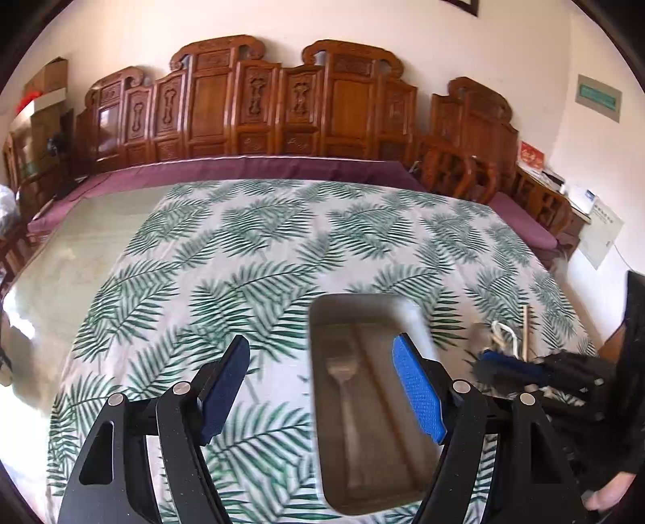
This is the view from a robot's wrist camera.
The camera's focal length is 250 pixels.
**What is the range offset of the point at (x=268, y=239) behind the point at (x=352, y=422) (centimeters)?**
19.4cm.

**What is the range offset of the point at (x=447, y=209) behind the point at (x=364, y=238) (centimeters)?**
15.3cm.

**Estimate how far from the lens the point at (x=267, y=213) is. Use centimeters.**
46.0cm.

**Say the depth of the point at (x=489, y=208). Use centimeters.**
66.9cm.

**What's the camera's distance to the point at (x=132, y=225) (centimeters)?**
40.1cm.

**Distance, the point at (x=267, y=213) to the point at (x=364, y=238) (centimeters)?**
18.9cm.

